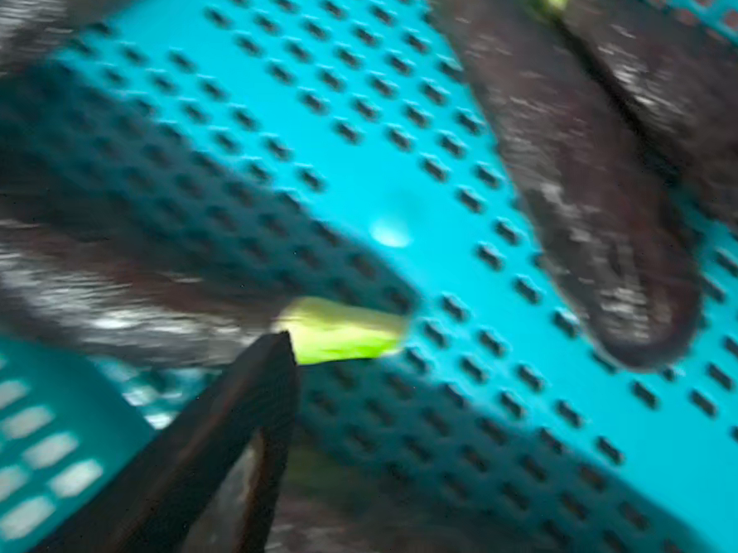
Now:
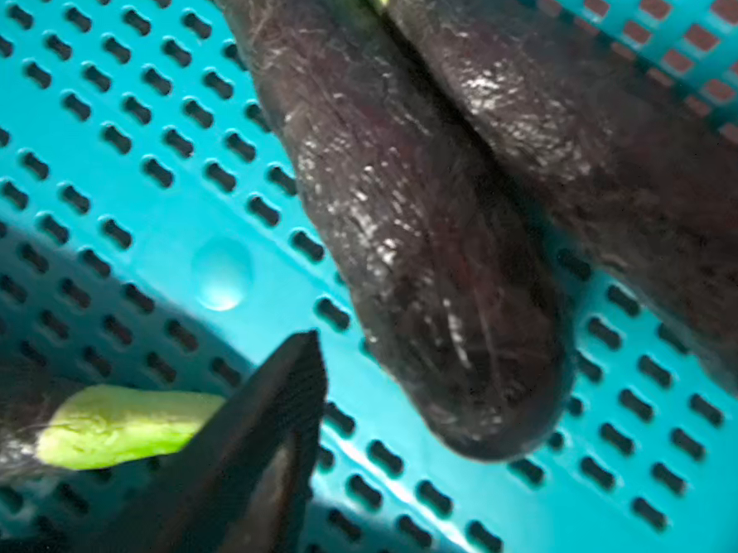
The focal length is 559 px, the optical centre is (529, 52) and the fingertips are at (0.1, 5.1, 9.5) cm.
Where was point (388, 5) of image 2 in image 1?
[564, 9]
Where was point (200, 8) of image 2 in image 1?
[386, 1]
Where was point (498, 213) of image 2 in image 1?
[651, 174]
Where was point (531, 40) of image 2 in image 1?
[683, 43]
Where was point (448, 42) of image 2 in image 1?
[615, 40]
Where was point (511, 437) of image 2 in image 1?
[663, 347]
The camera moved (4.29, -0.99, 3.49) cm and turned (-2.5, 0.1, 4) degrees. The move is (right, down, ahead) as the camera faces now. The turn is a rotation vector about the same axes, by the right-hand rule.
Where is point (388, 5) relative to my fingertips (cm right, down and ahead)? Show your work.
Match in image 1: (564, 9)
Lens distortion: small
With the camera's turn undone = (564, 9) rotated by (2.5, -0.1, -4) degrees = (559, -18)
Shift in x = 559 − 388 = 171 px
Pixels from centre = 559 − 529 = 30 px
Depth = (focal length × move right − pixels from centre × move ahead) ÷ shift = (559 × 4.29 − 30 × 3.49) ÷ 171 = (2398.11 − 104.7) ÷ 171 = 2293.41 ÷ 171 = 13.4 cm
Right of the camera = (x − centre x) × depth ÷ focal length = (388 − 529) × 13.4 ÷ 559 = -3.4 cm
Down from the camera = (y − centre y) × depth ÷ focal length = (5 − 52) × 13.4 ÷ 559 = -1.1 cm
From the fingertips = (right, down, depth) − fingertips = (-3.4, -1.1, 13.4) − (0.1, 5.1, 9.5) = (-3.5, -6.2, 3.9) cm
Between the fingers? no
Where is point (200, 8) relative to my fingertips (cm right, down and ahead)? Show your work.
Match in image 1: (386, 1)
Lens distortion: small
With the camera's turn undone = (386, 1) rotated by (2.5, -0.1, -4) degrees = (380, -14)
Shift in x = 380 − 200 = 180 px
Pixels from centre = 380 − 529 = -149 px
Depth = (focal length × move right − pixels from centre × move ahead) ÷ shift = (559 × 4.29 − (-149) × 3.49) ÷ 180 = (2398.11 − (-520.01)) ÷ 180 = 2918.12 ÷ 180 = 16.2 cm
Right of the camera = (x − centre x) × depth ÷ focal length = (200 − 529) × 16.2 ÷ 559 = -9.5 cm
Down from the camera = (y − centre y) × depth ÷ focal length = (8 − 52) × 16.2 ÷ 559 = -1.3 cm
From the fingertips = (right, down, depth) − fingertips = (-9.5, -1.3, 16.2) − (0.1, 5.1, 9.5) = (-9.6, -6.4, 6.7) cm
Between the fingers? no
